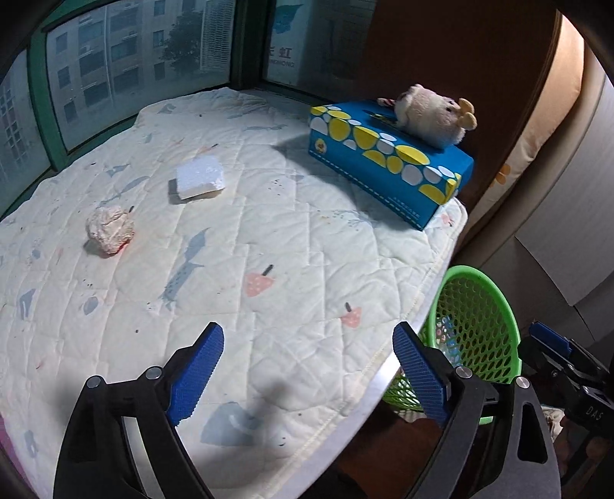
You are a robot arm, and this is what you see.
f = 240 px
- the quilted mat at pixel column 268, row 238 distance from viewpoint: 0.250 m
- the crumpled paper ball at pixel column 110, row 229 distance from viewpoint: 0.187 m
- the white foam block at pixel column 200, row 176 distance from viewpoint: 0.261 m
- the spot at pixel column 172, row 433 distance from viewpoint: 0.043 m
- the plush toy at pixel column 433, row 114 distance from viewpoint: 0.220 m
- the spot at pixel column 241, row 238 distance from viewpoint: 0.247 m
